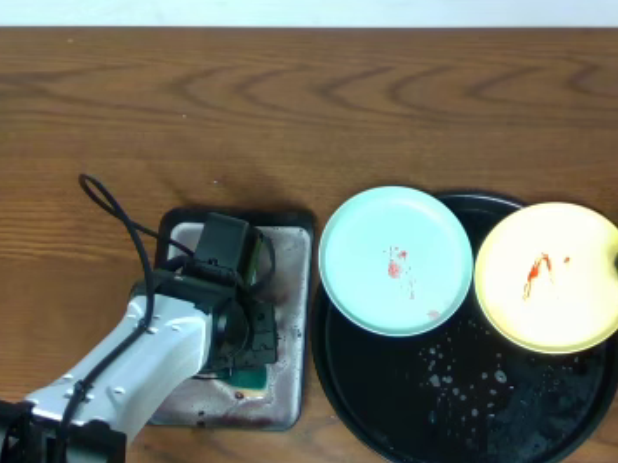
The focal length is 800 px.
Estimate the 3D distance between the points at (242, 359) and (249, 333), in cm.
3.5
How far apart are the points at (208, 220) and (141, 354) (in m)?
0.20
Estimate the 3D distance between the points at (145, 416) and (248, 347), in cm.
26.0
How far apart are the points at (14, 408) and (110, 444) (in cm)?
6.5
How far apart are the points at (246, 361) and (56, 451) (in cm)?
34.8
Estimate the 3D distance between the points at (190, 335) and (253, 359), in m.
0.22
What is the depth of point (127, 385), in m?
0.51
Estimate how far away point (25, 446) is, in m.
0.48
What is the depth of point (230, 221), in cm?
71.1
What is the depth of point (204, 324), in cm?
61.3
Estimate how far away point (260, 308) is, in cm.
82.2
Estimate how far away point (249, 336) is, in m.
0.80
